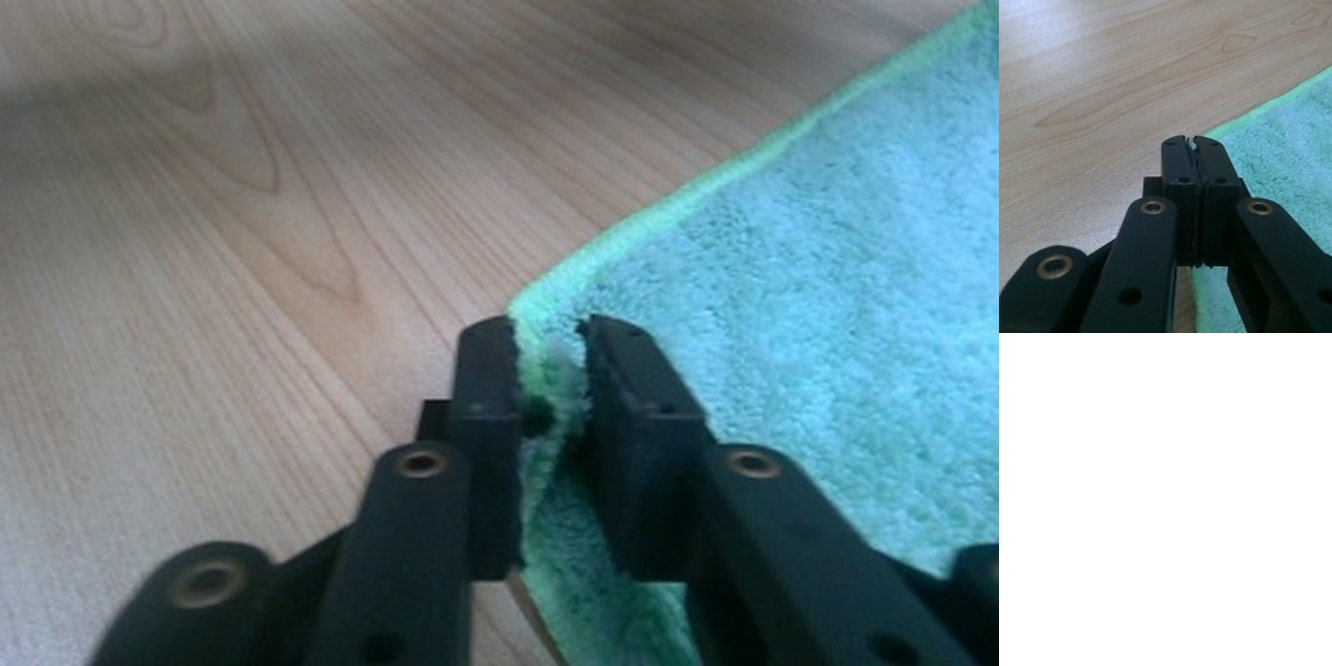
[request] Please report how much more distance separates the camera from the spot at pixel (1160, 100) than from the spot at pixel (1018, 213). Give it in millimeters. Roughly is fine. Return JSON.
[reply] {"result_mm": 40}
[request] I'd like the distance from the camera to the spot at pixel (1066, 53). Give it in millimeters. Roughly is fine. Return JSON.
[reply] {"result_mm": 180}
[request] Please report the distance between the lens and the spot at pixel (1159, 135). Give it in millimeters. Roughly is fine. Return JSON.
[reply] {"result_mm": 160}
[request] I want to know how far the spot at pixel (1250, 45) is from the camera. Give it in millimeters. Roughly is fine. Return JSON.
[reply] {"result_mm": 205}
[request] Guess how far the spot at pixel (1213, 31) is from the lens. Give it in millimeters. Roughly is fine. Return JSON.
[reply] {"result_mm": 207}
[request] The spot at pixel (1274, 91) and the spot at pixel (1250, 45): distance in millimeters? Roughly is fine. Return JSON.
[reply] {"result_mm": 41}
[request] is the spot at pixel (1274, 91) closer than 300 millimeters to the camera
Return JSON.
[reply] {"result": true}
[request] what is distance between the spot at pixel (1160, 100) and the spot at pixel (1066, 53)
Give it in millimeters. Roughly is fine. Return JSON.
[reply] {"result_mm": 64}
